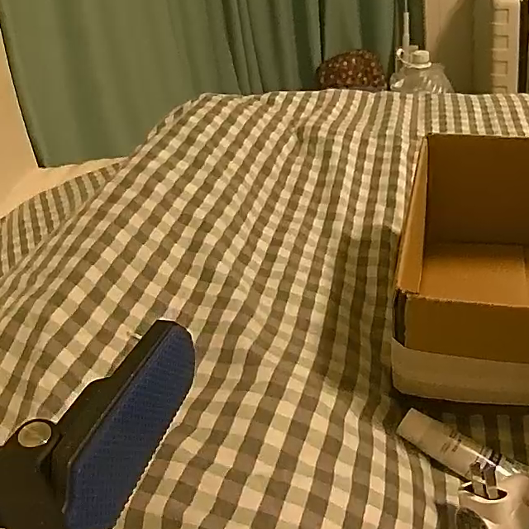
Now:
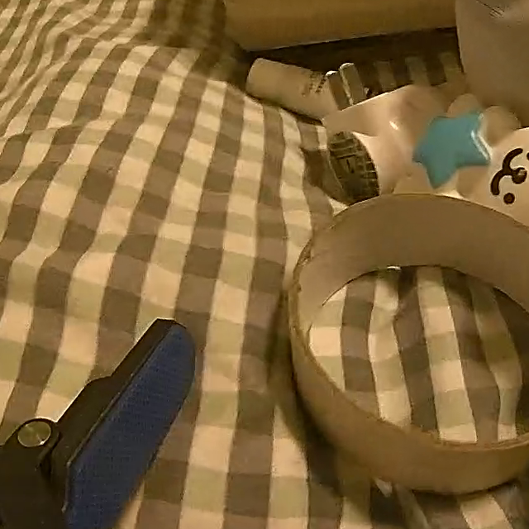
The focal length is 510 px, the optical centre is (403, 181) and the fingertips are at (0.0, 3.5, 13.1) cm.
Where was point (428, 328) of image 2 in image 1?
out of view
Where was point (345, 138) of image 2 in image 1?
[474, 515]
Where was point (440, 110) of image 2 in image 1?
out of view
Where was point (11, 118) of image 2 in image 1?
[219, 443]
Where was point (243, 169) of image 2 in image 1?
out of view
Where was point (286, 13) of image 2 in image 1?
[441, 382]
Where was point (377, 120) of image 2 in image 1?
[501, 514]
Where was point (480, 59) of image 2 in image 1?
out of view
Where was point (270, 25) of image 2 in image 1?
[426, 386]
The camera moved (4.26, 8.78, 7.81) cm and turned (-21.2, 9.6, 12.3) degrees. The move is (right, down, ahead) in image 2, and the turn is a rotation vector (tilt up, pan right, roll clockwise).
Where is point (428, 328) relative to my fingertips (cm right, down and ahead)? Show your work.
Match in image 1: out of view, so can't triangulate
Depth ≈ 14.3 cm
Right of the camera = (x - centre x) · depth / focal length = (428 - 403) · 14.3 / 510 = 0.7 cm
Down from the camera = (y - centre y) · depth / focal length = (328 - 181) · 14.3 / 510 = 4.1 cm
Offset = (right, down, depth) - fingertips = (0.7, 4.1, 14.3) - (0.0, 3.5, 13.1) = (0.7, 0.6, 1.2) cm
Would the fingertips close on that exact spot? maybe
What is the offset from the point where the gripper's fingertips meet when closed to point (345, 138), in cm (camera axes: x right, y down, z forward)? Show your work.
Match in image 1: (474, 515)
Lens distortion: too large to triangulate
Depth ≈ 18.5 cm
Right of the camera = (x - centre x) · depth / focal length = (345 - 403) · 18.5 / 510 = -2.1 cm
Down from the camera = (y - centre y) · depth / focal length = (138 - 181) · 18.5 / 510 = -1.6 cm
Offset = (right, down, depth) - fingertips = (-2.1, -1.6, 18.5) - (0.0, 3.5, 13.1) = (-2.1, -5.1, 5.4) cm
Would the fingertips close on that exact spot? no
